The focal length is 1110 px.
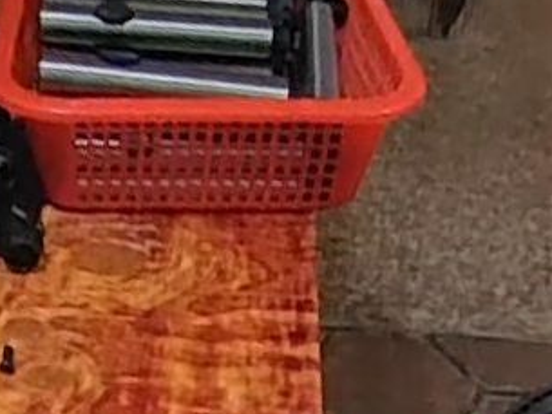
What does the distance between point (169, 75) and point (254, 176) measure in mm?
84

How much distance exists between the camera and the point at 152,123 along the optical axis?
59.9 centimetres

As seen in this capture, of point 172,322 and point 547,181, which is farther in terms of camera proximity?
point 547,181

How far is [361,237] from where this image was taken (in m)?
1.761

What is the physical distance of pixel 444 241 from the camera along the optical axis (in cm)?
180.4

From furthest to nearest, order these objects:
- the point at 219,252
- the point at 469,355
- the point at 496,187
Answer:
1. the point at 496,187
2. the point at 469,355
3. the point at 219,252

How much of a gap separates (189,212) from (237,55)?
0.099 metres

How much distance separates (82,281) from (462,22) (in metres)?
2.147

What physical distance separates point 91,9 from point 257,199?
0.497 feet

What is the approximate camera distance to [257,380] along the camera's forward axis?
557 mm

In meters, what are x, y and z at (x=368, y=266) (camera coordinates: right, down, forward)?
(0.140, 0.091, 1.715)

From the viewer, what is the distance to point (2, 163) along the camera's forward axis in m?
0.633

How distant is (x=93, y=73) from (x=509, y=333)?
3.757ft

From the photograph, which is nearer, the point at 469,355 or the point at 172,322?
the point at 172,322

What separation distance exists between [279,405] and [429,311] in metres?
1.135

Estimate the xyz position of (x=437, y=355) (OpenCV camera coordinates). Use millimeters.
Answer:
(225, 209, 1585)

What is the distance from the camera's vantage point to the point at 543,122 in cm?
212.9

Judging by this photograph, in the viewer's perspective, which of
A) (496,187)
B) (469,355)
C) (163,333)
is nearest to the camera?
(163,333)

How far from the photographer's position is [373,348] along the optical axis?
1.558 metres

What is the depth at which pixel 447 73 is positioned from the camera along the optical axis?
2.171 meters

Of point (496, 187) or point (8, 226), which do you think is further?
point (496, 187)

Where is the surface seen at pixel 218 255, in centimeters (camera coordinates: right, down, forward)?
(-3.4, 2.8, 64.2)

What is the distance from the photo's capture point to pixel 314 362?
1.880ft
